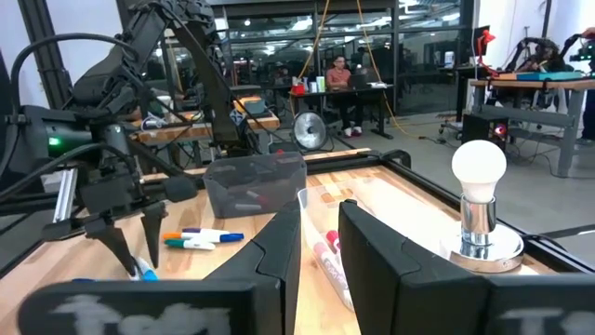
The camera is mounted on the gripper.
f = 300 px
**Find the gripper displacement, left-right and up-down in the camera view, that aligns it with the marker located at (195, 243). I need it in millimeters. Reply in plain English.**
You'd go 172 millimeters left and 230 millimeters down.

**The marker located at (195, 243): how far in front of the fingers, along the direction the hand points, in millimeters? Reply in plain English.**
Looks like 310 millimeters.

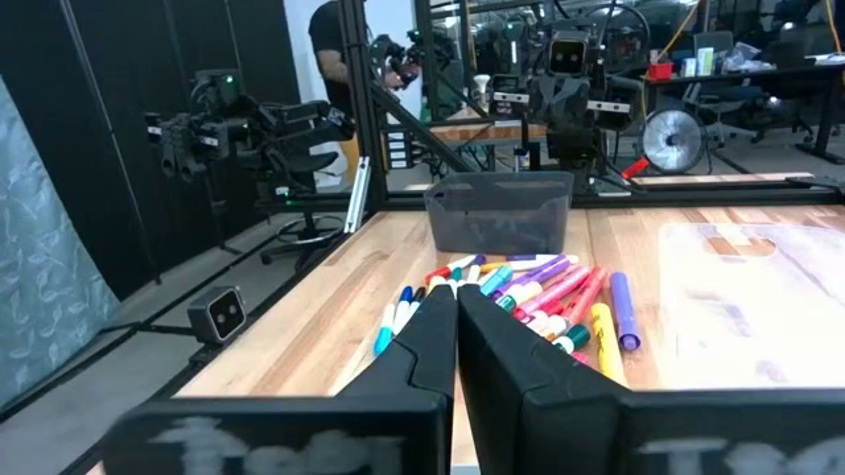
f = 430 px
**Find the gripper displacement, left-right and up-down in the camera view, that aligns it with the yellow marker located at (602, 321). I need it in millimeters. Reply in plain English.**
You'd go 156 millimeters right and 158 millimeters down.

**The yellow marker located at (602, 321): how far in front of the fingers, along the direction the hand points, in millimeters? Reply in plain English.**
Looks like 243 millimeters.

